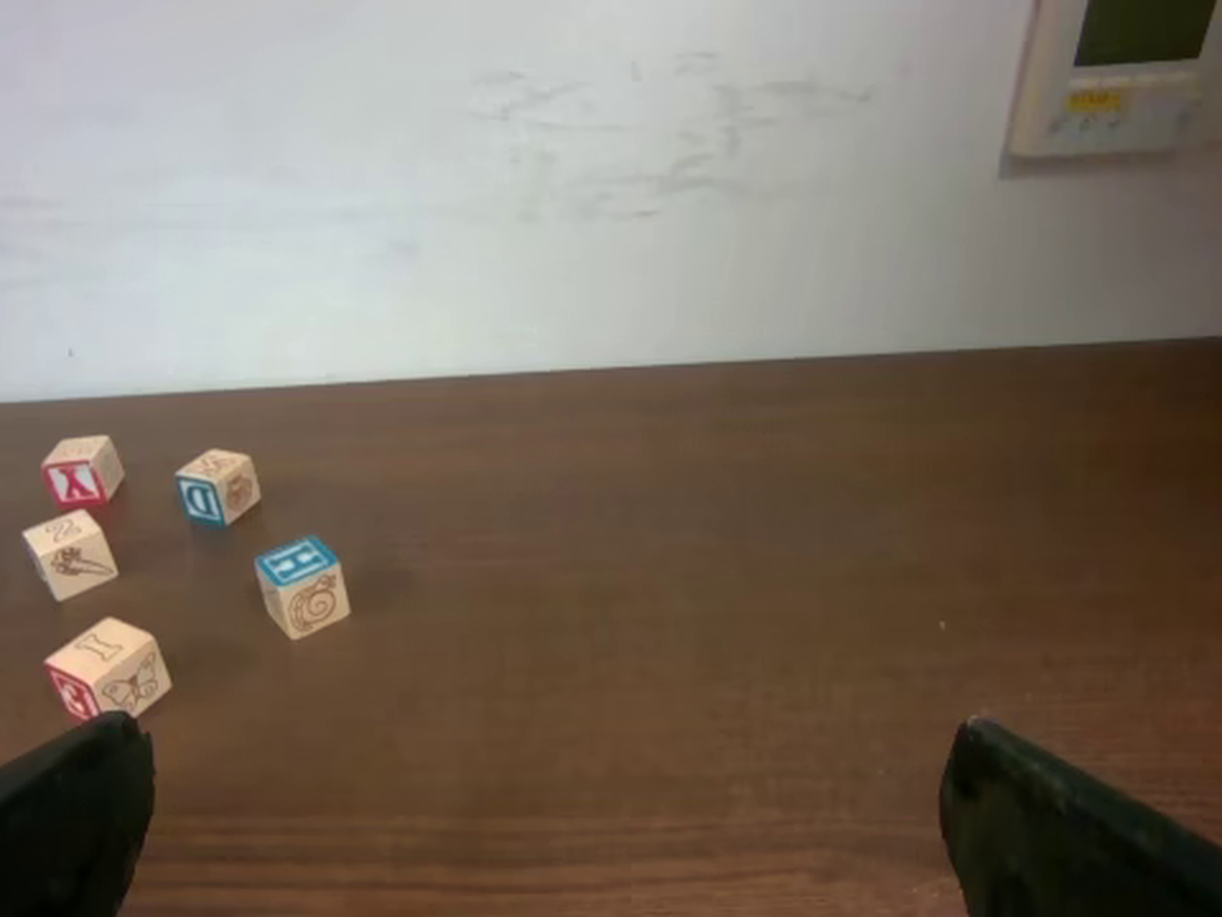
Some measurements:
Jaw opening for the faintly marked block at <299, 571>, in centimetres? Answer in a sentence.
The real width of the faintly marked block at <299, 571> is roughly 3.6 centimetres.
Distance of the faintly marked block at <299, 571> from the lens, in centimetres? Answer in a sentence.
In this image, the depth of the faintly marked block at <299, 571> is roughly 36.9 centimetres.
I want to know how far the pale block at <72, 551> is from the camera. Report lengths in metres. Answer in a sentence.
The distance between the lens and the pale block at <72, 551> is 0.404 metres.
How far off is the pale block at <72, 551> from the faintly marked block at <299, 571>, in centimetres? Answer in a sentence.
A straight line from the faintly marked block at <299, 571> to the pale block at <72, 551> would be 12.8 centimetres long.
